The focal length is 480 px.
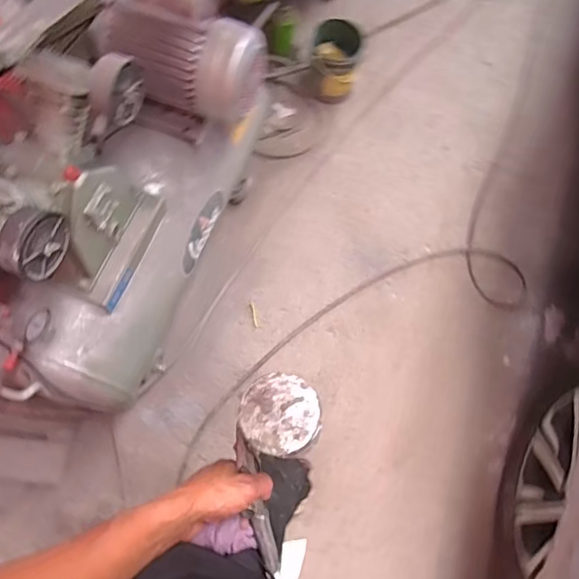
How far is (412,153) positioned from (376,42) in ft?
1.451

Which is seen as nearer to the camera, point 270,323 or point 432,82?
point 270,323

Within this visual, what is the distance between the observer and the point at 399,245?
4.713 ft

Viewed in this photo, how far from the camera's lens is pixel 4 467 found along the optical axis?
113.4 cm

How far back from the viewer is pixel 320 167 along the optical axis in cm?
149.3

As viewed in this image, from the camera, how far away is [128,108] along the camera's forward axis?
29.44 inches

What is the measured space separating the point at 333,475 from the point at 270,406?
849 mm

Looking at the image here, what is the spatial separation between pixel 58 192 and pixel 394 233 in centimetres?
99.0

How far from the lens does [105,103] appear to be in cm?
69.7

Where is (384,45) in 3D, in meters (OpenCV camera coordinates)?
(0.328, -0.844, 1.657)

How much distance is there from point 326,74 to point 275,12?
26.4cm

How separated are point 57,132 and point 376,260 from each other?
930 mm

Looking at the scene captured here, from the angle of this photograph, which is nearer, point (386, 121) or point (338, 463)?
point (338, 463)

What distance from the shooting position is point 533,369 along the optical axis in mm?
1319

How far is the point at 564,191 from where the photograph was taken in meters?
1.456

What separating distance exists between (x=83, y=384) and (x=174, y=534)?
550mm

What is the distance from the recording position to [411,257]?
1426 millimetres

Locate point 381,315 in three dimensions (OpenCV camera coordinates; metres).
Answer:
(0.263, 0.075, 1.359)

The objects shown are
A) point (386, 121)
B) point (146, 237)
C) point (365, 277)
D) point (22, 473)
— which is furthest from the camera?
point (386, 121)

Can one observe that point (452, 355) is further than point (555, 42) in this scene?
No

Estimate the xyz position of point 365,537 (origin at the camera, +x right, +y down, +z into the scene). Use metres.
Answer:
(0.185, 0.603, 1.152)

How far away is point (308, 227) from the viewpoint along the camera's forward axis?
1.433m

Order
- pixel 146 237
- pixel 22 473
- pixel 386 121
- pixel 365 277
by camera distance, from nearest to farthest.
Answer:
1. pixel 146 237
2. pixel 22 473
3. pixel 365 277
4. pixel 386 121
